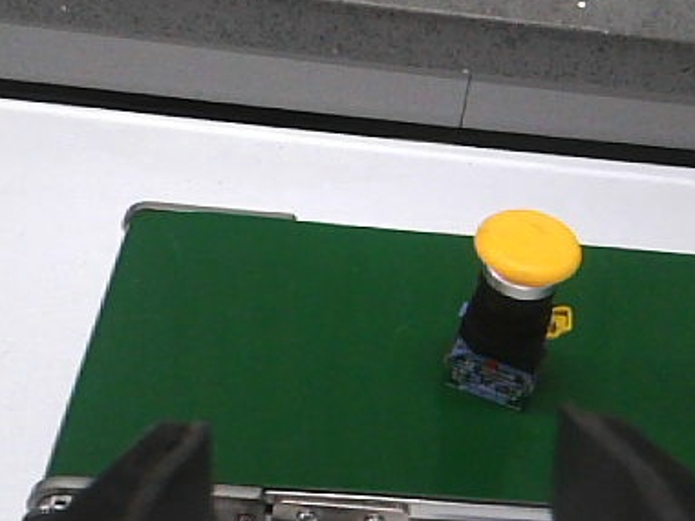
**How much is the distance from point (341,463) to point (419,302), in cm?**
It comes to 9.4 centimetres.

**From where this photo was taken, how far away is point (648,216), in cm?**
56.9 centimetres.

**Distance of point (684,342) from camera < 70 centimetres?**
yep

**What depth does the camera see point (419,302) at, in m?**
Estimated at 0.396 metres.

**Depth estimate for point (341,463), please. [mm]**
Close to 329 millimetres.

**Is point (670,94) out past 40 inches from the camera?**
nope

